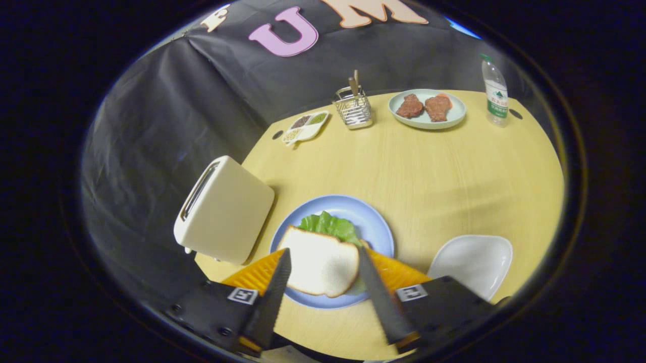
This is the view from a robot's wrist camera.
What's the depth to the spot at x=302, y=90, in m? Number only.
0.661
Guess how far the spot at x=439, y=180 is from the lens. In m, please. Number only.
0.233
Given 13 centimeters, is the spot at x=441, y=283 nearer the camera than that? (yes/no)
yes
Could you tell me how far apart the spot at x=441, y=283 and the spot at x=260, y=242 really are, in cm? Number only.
36.4
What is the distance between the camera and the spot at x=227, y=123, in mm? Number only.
718
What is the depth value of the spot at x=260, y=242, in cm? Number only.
34.0
